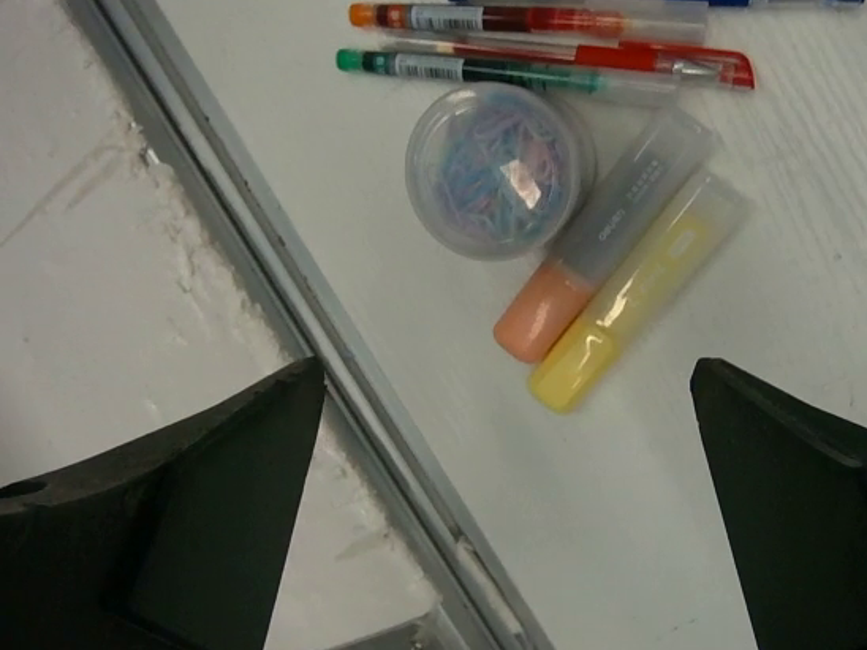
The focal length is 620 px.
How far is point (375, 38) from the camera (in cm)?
25.8
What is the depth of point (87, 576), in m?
0.067
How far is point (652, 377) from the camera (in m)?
0.260
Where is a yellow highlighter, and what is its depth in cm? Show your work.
Location: (704, 214)
Endpoints: (541, 399), (728, 187)
Span in the image = √((728 - 541)² + (399 - 187)²) = 283 px
True span ≈ 11.3 cm
Depth = focal length × true span / span in the image = 620 × 11.3 / 283 = 24.8 cm
